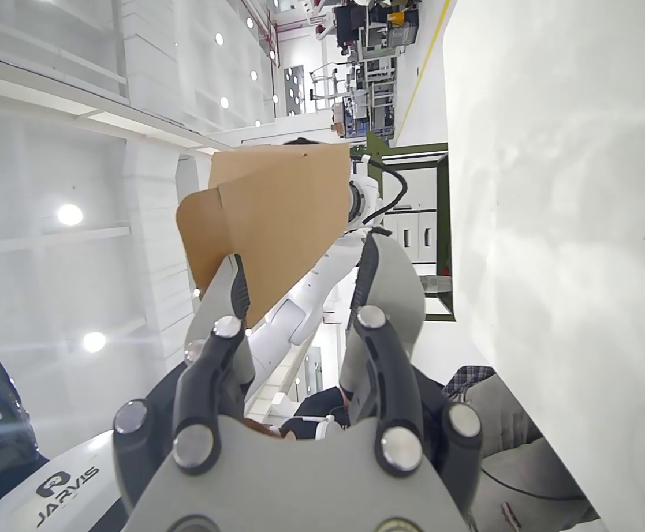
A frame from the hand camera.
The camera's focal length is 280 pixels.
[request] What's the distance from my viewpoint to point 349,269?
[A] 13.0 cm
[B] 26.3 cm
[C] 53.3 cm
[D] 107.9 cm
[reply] [C]
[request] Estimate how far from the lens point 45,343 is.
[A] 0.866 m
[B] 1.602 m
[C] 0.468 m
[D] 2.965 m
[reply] [D]
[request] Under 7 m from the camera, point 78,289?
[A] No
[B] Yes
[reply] [B]
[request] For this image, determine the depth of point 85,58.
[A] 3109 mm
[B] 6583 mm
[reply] [A]
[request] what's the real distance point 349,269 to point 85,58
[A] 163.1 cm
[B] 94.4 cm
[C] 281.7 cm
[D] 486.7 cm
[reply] [D]
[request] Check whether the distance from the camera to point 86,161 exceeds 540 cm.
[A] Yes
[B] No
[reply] [B]
